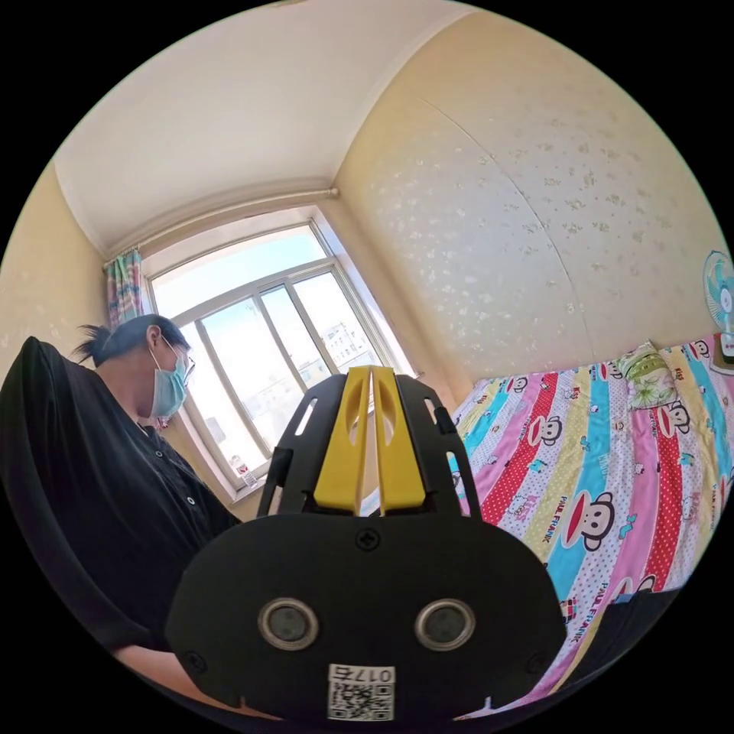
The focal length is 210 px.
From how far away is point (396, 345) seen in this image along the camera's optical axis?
1.940 meters

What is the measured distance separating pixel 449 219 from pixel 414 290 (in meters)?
0.698

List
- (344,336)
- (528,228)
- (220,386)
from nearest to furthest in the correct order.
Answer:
(528,228)
(220,386)
(344,336)

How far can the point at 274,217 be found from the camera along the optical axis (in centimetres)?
155.9

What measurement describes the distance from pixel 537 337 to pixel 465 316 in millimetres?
579

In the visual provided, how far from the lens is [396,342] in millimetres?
1913

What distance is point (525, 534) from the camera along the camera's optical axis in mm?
458

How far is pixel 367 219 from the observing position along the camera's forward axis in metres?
1.717

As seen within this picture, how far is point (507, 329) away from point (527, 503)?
1164 millimetres

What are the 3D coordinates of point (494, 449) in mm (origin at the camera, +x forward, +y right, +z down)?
(931, 651, 373)

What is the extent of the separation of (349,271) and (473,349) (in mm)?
1345

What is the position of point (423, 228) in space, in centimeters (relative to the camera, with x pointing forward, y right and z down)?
(138.9, 44.8, -113.0)

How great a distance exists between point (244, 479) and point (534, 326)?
2350 millimetres

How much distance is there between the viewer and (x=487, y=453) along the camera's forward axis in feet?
3.066

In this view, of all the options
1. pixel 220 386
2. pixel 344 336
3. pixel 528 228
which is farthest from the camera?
pixel 344 336

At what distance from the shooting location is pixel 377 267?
1905 mm

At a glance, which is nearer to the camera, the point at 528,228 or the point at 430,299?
the point at 528,228

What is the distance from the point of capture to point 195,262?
1.378 m

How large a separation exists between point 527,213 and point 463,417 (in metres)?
1.364

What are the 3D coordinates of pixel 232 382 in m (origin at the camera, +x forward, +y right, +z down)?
(1.477, -1.047, 0.055)

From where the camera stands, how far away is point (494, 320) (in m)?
1.356

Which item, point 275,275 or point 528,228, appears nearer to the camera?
point 528,228
